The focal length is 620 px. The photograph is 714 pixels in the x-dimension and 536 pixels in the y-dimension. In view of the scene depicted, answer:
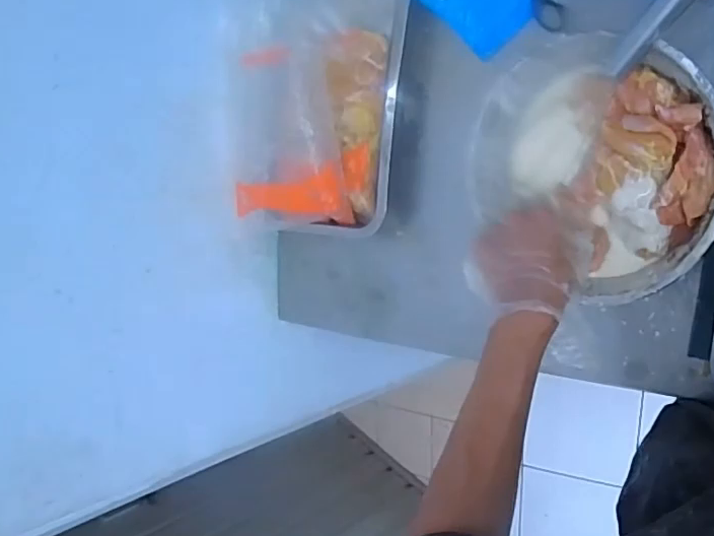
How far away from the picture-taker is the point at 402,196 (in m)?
0.718

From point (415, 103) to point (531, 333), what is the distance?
1.178 feet

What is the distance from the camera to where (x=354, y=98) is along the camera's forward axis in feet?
2.305

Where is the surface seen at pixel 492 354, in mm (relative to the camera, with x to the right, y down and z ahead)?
(98, 63, 442)

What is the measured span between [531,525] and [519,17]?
4.451ft

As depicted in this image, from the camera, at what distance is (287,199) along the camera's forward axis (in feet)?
2.401

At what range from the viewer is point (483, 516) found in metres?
0.376

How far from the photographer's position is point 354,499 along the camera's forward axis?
1.582m

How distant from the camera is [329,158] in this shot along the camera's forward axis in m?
0.685

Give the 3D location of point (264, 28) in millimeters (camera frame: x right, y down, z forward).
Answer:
(-126, -277, 699)

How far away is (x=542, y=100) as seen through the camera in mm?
539

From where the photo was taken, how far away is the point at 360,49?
2.269 feet

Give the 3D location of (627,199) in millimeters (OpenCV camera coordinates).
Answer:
(224, -61, 484)

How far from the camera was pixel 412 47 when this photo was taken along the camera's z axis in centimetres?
70.4

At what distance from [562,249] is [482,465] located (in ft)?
0.628
